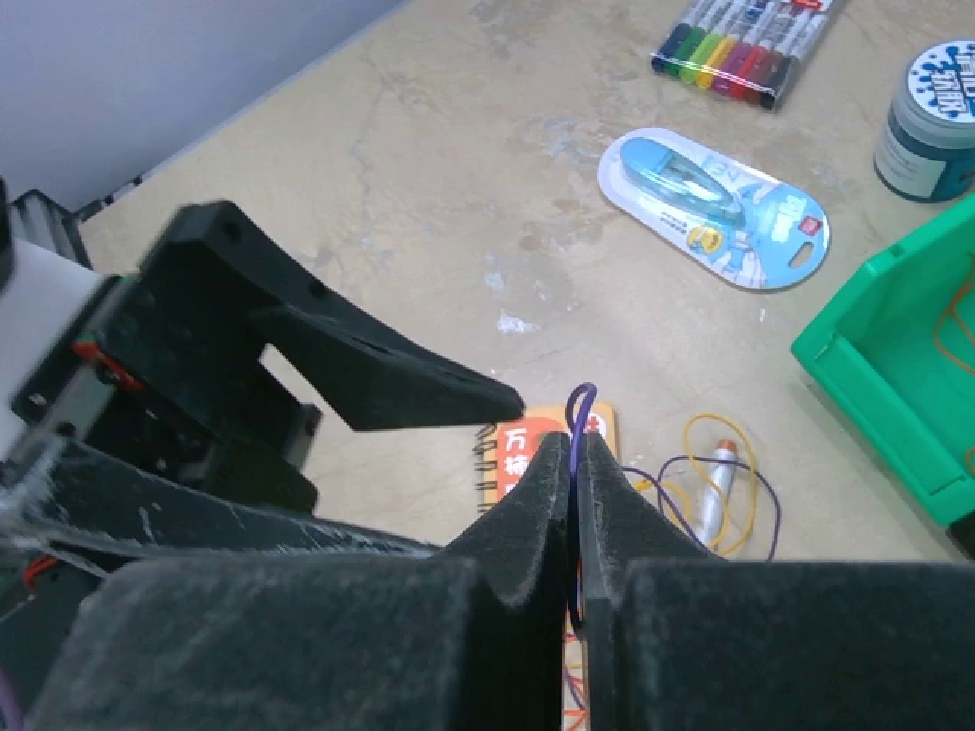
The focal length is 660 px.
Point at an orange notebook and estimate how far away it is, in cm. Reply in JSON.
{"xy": [508, 440], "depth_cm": 39.8}
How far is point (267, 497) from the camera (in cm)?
22.4
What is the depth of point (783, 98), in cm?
46.3
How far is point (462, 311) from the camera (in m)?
0.45
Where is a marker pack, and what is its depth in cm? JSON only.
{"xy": [736, 49], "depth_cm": 47.0}
